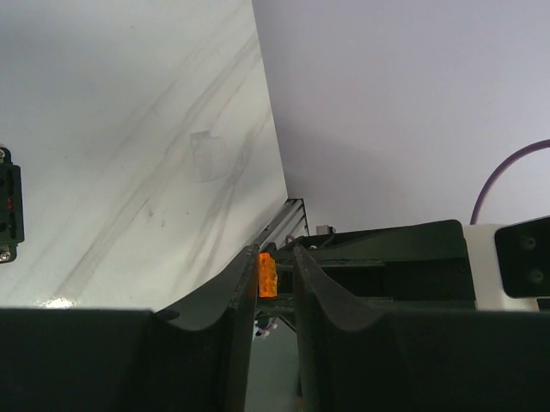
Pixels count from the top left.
Q: Has pixel 85,51 got more than 500 mm of space between it and the camera?
A: No
Q: Who's farther from the camera here, pixel 87,243 or pixel 144,251?
A: Pixel 144,251
Q: Between pixel 372,91 and pixel 104,299, which is further from where the shot was taken?
A: Pixel 372,91
Q: How far is pixel 87,243 from pixel 85,51?
A: 181 mm
